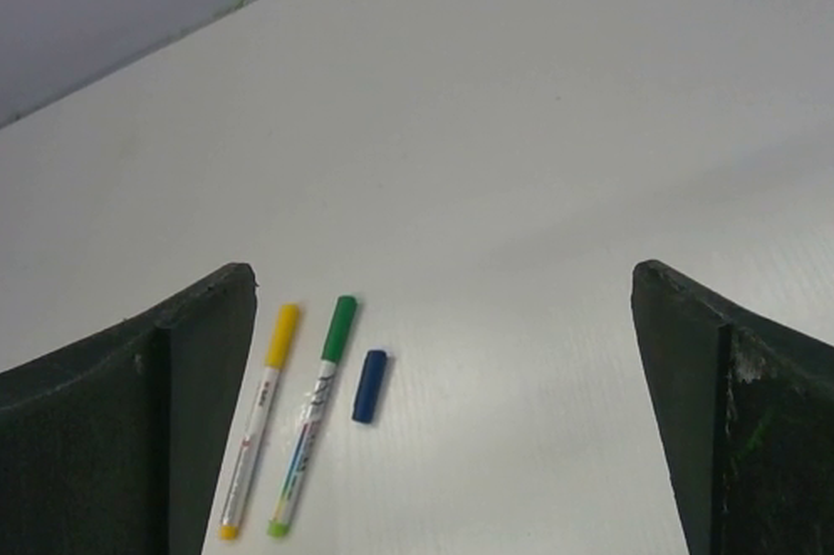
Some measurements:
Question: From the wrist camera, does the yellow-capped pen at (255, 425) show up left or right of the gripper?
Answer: left

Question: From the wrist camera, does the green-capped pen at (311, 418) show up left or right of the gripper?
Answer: left

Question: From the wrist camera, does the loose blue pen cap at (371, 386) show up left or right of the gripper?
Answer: left

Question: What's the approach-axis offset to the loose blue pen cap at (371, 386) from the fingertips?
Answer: 7.6 centimeters

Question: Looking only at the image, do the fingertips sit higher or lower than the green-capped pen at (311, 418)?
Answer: higher

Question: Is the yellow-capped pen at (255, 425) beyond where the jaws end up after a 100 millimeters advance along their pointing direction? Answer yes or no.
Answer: no

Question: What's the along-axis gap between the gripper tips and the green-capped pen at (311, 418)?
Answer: 6.4 centimeters

